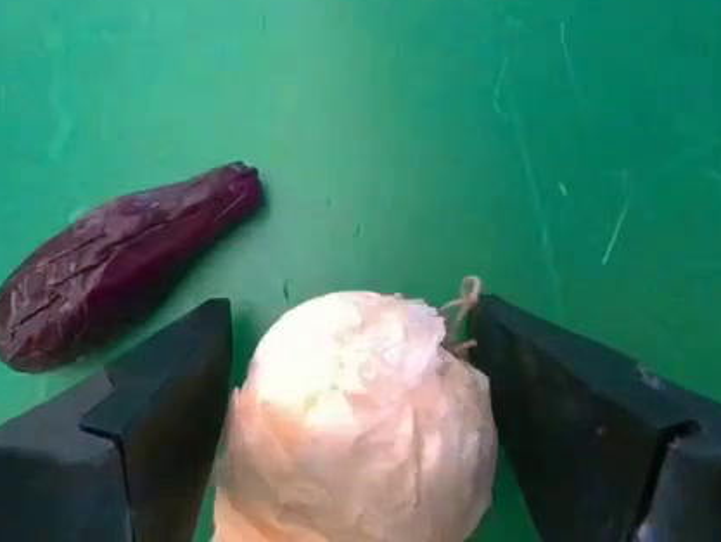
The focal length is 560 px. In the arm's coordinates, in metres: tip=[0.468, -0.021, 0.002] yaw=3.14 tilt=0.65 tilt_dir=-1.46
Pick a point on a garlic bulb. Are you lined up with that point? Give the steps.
Garlic bulb: pixel (360, 456)
Where the gripper would land if lowered straight down: (353, 333)
Offset right in the image ≈ 0.000 m
Offset up in the image ≈ -0.021 m
Image right, in the arm's axes = (cos(yaw), sin(yaw)) = (cos(3.14), sin(3.14)) = (-1.000, 0.002)
Image up, in the arm's axes = (-sin(yaw), cos(yaw)) = (-0.002, -1.000)
Move = offset right × image right + offset up × image up = 0.000 × (-1.000, 0.002) + (-0.021) × (-0.002, -1.000) = (0.000, 0.021) m
Goal = tip + move = (0.468, -0.021) + (0.000, 0.021) = (0.468, 0.000) m
Length of the move = √(0.000² + 0.021²) = 0.021 m
Lined up (within 0.02 m)? 0.021 ≥ 0.02, so no
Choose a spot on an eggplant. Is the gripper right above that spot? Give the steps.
Eggplant: pixel (95, 279)
Where the gripper would land if lowered straight down: (353, 333)
Offset right in the image ≈ -0.046 m
Offset up in the image ≈ 0.007 m
Image right, in the arm's axes = (cos(yaw), sin(yaw)) = (cos(3.14), sin(3.14)) = (-1.000, 0.002)
Image up, in the arm's axes = (-sin(yaw), cos(yaw)) = (-0.002, -1.000)
Move = offset right × image right + offset up × image up = -0.046 × (-1.000, 0.002) + 0.007 × (-0.002, -1.000) = (0.046, -0.007) m
Goal = tip + move = (0.468, -0.021) + (0.046, -0.007) = (0.514, -0.028) m
Length of the move = √(0.046² + (-0.007)²) = 0.047 m
Lined up (within 0.02 m)? 0.047 ≥ 0.02, so no
